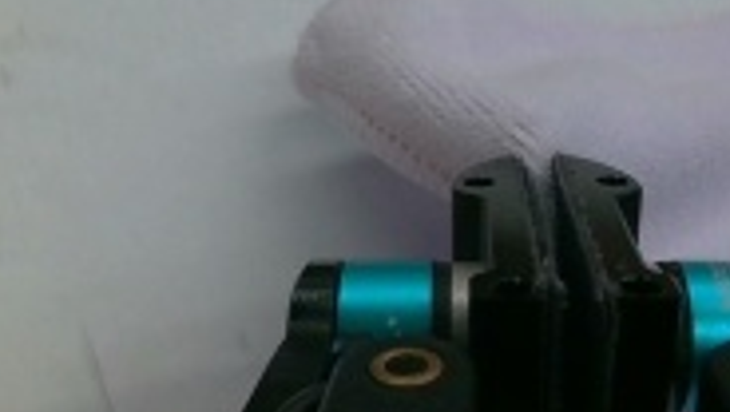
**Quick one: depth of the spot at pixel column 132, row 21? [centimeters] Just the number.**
18.1

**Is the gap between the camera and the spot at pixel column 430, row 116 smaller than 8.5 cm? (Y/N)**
N

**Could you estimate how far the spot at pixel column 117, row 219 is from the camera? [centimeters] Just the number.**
15.4

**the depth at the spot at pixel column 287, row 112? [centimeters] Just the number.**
17.2

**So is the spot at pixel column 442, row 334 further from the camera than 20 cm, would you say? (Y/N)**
N

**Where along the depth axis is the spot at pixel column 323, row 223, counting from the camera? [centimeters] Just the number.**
15.8

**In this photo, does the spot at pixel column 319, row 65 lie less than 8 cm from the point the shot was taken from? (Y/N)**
N

